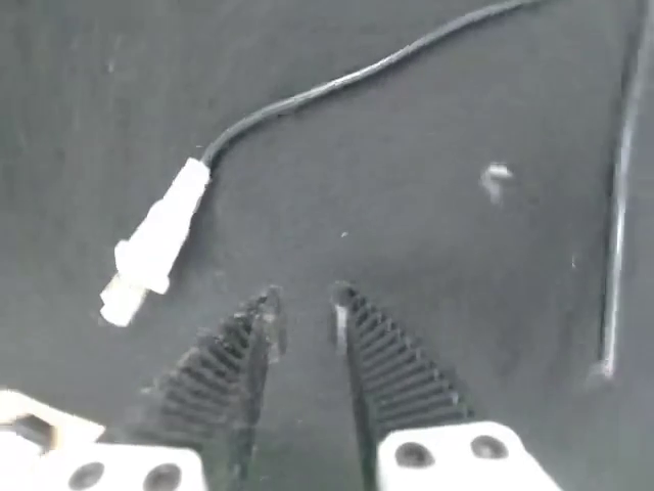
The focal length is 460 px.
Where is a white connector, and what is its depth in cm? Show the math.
Location: (146, 256)
Opposite edges: (119, 325), (178, 172)
Span in pixels = √((178 - 119)² + (325 - 172)²) = 164 px
Actual span ≈ 5.5 cm
Depth = focal length × actual span / span in pixels = 460 × 5.5 / 164 = 15.4 cm
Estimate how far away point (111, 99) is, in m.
0.136
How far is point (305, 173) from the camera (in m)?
0.150
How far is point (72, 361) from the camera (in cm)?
15.7
